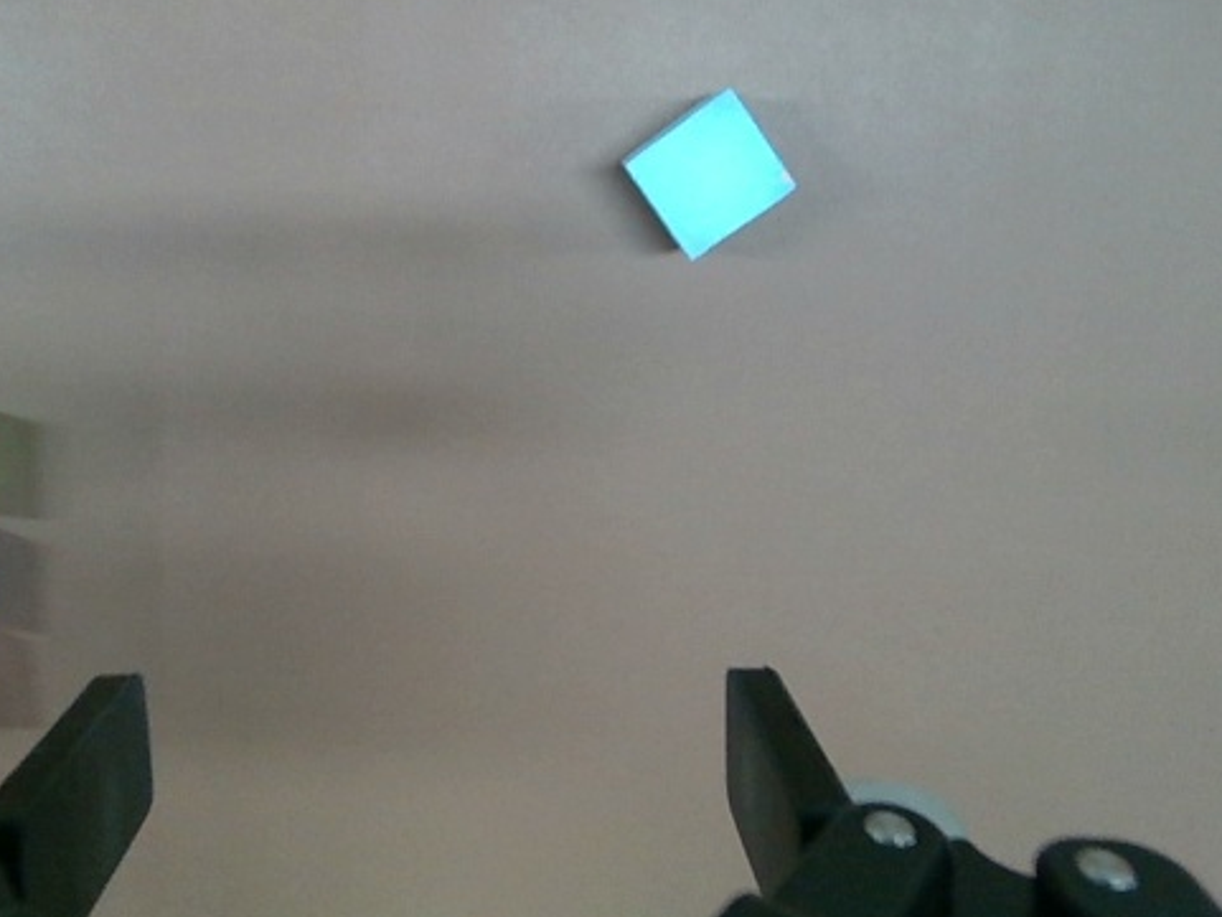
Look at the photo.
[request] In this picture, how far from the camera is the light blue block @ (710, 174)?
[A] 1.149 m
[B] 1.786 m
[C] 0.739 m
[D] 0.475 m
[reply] D
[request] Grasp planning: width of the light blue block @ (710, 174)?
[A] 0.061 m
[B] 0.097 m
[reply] A
